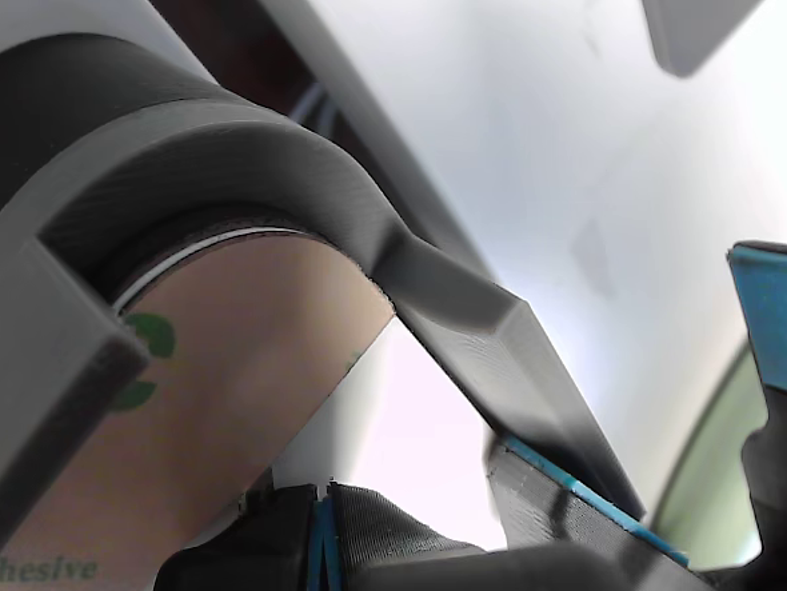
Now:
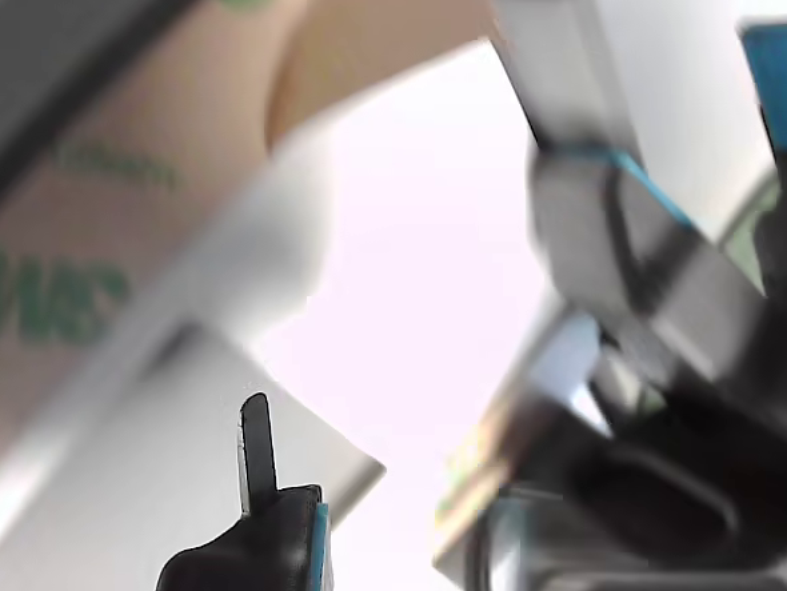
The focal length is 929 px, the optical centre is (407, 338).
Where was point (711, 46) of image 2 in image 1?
[727, 174]
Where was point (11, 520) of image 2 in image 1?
out of view
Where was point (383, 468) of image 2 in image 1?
out of view
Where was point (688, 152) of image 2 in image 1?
[703, 285]
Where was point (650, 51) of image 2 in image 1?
[661, 192]
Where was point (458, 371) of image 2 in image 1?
out of view
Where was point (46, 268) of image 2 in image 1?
out of view
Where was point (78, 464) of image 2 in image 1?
out of view
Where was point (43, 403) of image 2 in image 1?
out of view
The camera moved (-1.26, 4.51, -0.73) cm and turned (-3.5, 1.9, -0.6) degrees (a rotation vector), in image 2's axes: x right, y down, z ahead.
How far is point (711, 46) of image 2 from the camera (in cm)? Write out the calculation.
Same point in image 1: (727, 174)
Lens distortion: too large to triangulate
Depth by eye ≈ 42.1 cm
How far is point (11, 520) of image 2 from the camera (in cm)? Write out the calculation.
Same point in image 1: out of view, so can't triangulate
Depth by eye ≈ 12.8 cm
